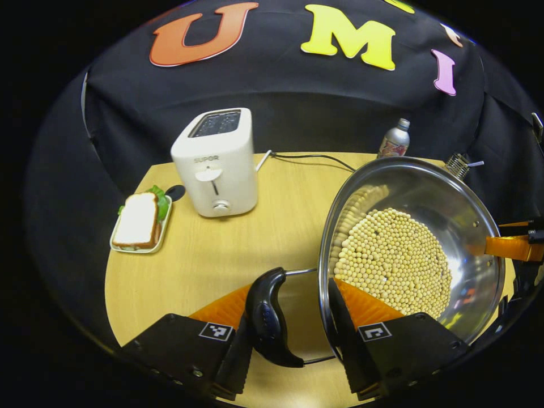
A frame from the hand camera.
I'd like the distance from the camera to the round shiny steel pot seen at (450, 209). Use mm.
Looks like 158 mm.
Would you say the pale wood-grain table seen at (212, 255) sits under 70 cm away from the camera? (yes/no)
Yes
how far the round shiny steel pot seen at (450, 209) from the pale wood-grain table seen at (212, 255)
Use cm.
Around 36.6 cm, point to point.
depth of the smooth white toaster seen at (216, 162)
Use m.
Roughly 0.228 m from the viewpoint.
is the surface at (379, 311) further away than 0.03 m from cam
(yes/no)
Yes
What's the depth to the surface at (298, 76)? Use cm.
I'd estimate 38.1 cm.
